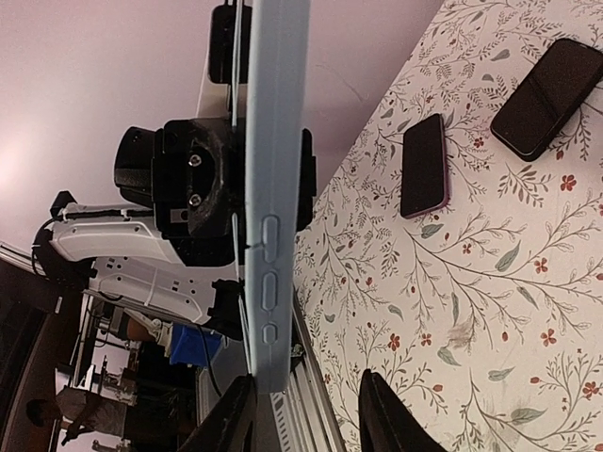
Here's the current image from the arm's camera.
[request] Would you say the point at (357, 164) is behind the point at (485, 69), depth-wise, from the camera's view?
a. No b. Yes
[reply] b
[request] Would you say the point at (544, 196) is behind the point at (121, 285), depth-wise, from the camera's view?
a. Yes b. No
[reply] b
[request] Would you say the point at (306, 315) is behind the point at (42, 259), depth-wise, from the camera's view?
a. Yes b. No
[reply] a
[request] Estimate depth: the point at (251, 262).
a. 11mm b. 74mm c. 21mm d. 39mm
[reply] b
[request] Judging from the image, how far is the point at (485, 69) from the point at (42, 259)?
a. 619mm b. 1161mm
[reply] a
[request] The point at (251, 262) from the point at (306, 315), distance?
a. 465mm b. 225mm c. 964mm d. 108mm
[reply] a
